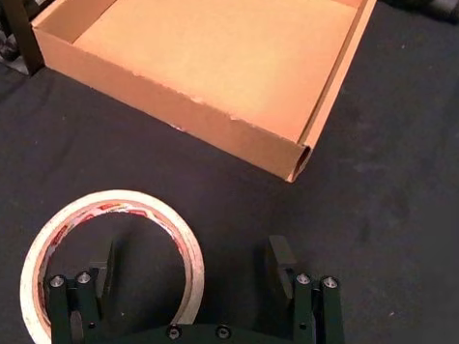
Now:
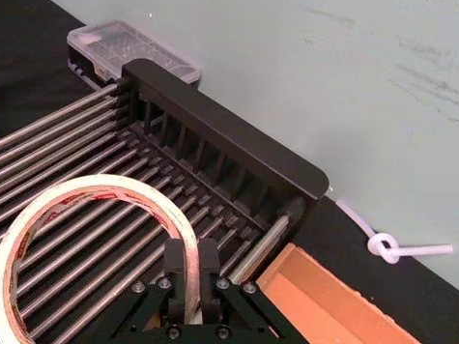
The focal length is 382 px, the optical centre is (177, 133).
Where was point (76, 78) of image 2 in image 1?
out of view
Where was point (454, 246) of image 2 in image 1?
out of view
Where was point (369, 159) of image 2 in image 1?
out of view
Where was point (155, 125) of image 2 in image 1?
out of view
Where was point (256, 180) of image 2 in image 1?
out of view
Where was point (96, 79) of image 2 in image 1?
out of view
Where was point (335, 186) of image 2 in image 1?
out of view
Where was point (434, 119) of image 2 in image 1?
out of view
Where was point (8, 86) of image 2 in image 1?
out of view
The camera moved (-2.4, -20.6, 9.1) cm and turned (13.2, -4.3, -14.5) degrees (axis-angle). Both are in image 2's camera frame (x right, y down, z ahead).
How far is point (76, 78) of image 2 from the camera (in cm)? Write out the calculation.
Same point in image 1: out of view, so can't triangulate
Estimated depth ≈ 49.0 cm
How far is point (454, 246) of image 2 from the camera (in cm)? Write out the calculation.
Same point in image 1: out of view, so can't triangulate
Estimated depth ≈ 31.9 cm
